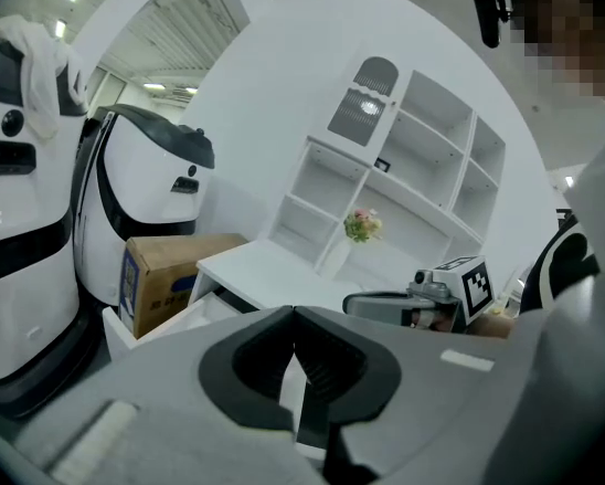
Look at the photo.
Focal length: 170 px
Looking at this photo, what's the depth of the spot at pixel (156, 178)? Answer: 46.4 centimeters
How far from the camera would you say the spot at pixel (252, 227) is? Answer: 101.3 centimeters
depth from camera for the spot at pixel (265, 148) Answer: 92.9 centimeters
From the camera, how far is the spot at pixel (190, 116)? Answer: 95.0 centimeters
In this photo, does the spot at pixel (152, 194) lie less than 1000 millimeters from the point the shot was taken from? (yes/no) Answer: yes
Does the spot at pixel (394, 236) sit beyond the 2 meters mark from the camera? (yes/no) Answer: no
